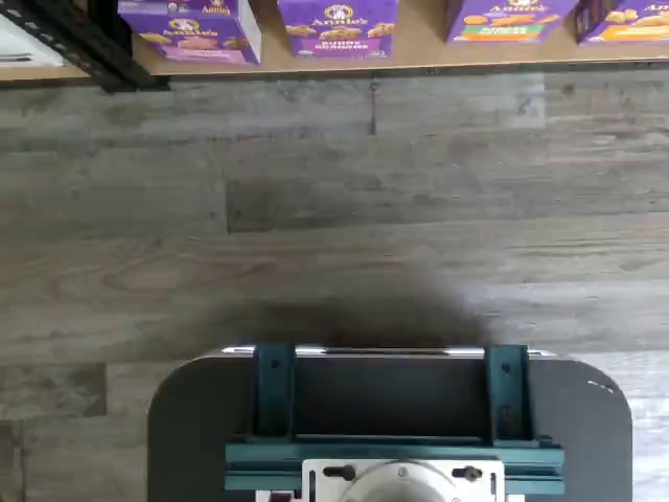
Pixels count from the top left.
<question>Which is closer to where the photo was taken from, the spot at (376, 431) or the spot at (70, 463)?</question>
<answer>The spot at (376, 431).</answer>
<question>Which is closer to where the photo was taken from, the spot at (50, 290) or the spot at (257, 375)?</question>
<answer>The spot at (257, 375).</answer>
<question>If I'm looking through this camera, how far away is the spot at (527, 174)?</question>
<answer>980mm.</answer>
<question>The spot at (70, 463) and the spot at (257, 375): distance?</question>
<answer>534mm.</answer>
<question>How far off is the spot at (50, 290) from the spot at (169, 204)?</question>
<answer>230mm.</answer>
